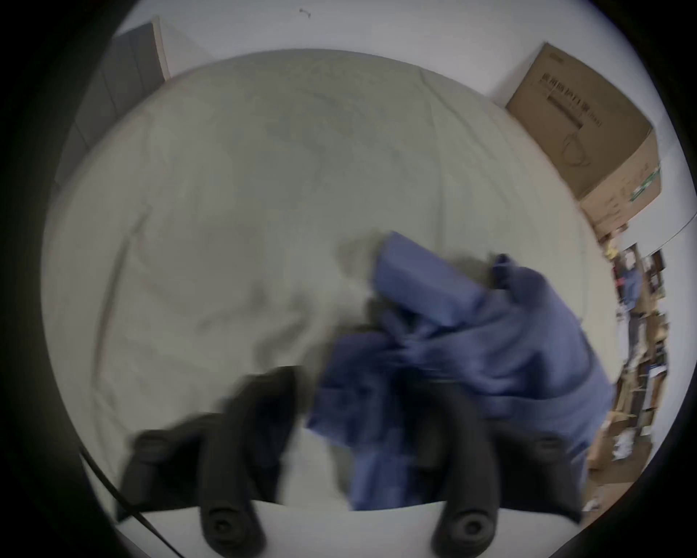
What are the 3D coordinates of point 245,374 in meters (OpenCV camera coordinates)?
(-0.059, 0.054, 0.100)

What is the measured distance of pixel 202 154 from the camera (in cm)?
14.9

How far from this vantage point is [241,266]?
4.76 inches

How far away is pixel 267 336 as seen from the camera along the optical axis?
11.0cm

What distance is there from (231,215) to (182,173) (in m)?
0.09

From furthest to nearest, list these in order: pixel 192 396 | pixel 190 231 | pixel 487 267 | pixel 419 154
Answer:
pixel 419 154, pixel 487 267, pixel 190 231, pixel 192 396

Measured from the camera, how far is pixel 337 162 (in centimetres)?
16.5

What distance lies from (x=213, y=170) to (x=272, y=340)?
0.521 feet

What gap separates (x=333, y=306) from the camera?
0.404ft

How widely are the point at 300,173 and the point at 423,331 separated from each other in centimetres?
15.7

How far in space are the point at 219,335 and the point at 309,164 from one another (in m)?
0.15

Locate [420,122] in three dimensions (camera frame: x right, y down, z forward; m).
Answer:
(0.101, -0.222, 0.225)

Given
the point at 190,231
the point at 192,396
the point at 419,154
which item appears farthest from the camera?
the point at 419,154

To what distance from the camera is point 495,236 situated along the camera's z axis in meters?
0.17

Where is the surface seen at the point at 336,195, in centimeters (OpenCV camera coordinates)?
(-1.0, -6.5, 15.1)

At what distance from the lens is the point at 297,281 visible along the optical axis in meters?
0.12

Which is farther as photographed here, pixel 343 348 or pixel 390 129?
pixel 390 129

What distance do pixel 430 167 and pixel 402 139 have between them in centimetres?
5.1

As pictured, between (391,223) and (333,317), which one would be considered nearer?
(333,317)

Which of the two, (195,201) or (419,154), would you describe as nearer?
(195,201)

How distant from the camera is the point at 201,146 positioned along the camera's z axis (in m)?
0.15

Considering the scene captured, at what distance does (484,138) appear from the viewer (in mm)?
261

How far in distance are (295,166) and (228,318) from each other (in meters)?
0.13
